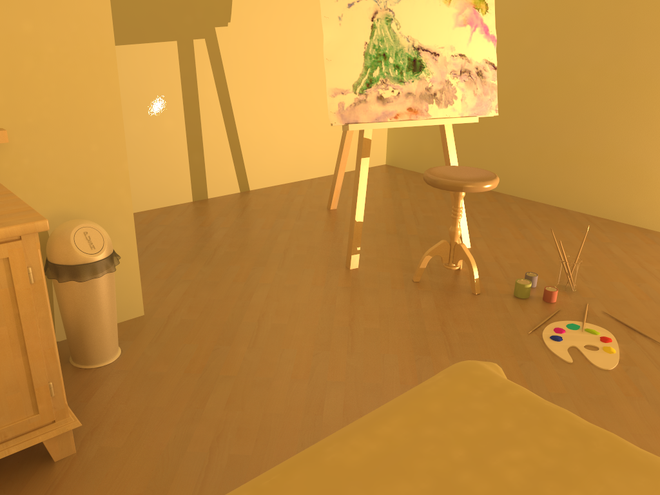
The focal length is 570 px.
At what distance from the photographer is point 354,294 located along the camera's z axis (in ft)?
8.88

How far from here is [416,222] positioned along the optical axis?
147 inches

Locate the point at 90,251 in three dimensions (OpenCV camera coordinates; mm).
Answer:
(-813, 12, 1941)

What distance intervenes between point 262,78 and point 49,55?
234cm

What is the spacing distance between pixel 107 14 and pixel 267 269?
1405mm

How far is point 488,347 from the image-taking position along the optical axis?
2.28 m

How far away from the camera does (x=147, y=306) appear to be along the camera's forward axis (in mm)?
2547

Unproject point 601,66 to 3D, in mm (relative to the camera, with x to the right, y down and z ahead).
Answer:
(1753, -1166, 3687)

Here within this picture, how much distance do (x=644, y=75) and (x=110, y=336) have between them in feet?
11.1

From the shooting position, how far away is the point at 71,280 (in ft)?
6.33

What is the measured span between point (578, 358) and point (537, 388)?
0.30m

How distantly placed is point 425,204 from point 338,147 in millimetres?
1103

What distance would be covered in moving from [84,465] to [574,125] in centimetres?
359

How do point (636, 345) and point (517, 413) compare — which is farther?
point (636, 345)

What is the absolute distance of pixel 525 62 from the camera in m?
4.07

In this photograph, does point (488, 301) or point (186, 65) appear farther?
point (186, 65)

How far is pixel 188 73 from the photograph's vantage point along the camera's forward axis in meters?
3.78

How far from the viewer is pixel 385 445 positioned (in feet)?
3.62

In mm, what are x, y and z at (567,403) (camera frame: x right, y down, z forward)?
(806, 530, 1939)

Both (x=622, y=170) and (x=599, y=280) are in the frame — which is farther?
(x=622, y=170)

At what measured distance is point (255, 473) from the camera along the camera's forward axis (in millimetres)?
1609

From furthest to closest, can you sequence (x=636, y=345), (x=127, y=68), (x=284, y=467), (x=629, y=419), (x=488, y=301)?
(x=127, y=68) > (x=488, y=301) > (x=636, y=345) > (x=629, y=419) > (x=284, y=467)

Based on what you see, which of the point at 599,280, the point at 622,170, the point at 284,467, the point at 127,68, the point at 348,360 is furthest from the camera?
the point at 622,170
